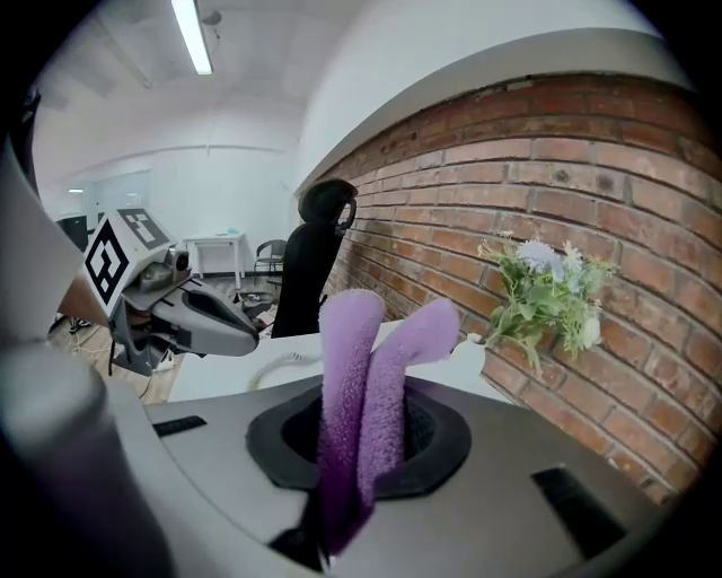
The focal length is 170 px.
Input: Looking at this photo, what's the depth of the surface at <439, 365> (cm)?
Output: 35.7 centimetres.
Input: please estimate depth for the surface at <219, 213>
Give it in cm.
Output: 209.7 centimetres.
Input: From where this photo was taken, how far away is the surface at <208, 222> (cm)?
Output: 205.2 centimetres.
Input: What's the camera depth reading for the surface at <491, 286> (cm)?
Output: 31.9 centimetres.
